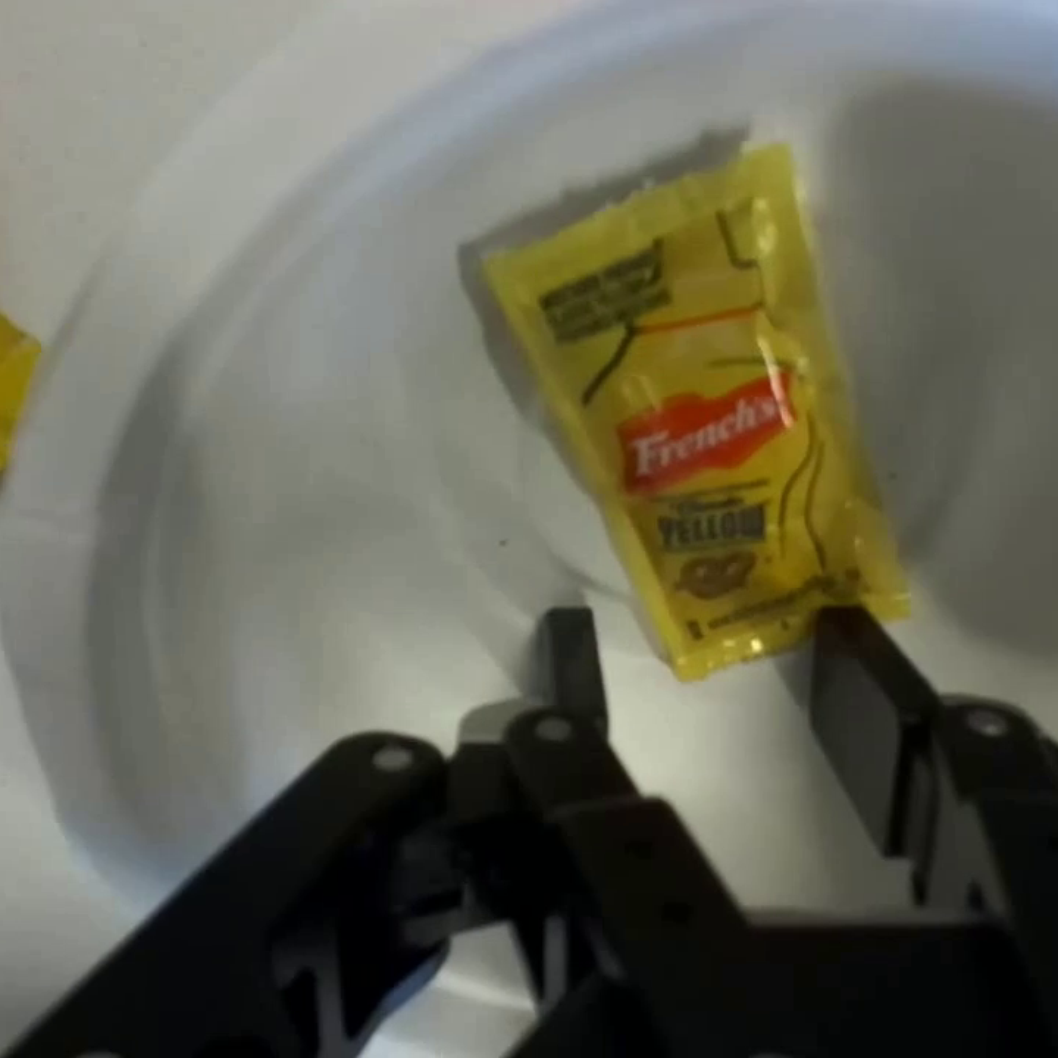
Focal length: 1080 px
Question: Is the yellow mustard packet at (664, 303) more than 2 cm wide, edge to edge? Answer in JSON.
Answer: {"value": true}

